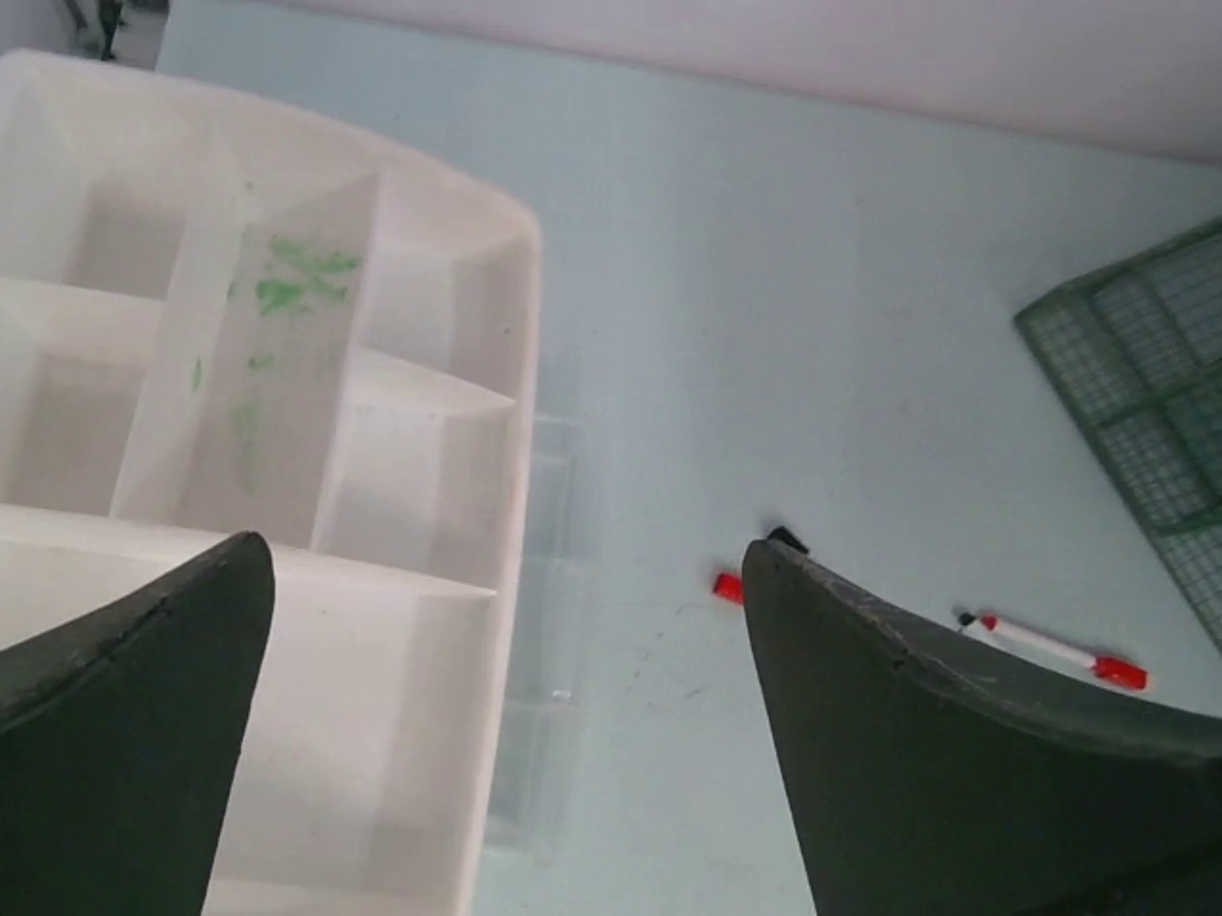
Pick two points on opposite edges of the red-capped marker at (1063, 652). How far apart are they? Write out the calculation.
True size ≈ 10.9 cm
Edges: (979, 623), (1145, 681)
Size in pixels = √((1145 - 979)² + (681 - 623)²) = 176 px
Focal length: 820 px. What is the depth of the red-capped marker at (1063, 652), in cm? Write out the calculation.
Distance = focal length · true size / size in pixels = 820 · 10.9 / 176 = 50.8 cm
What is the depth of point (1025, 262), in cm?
59.7
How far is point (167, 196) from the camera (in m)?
0.273
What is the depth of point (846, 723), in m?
0.103
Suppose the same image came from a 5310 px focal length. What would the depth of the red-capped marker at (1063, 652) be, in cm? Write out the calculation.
Distance = focal length · true size / size in pixels = 5310 · 10.9 / 176 = 328.9 cm
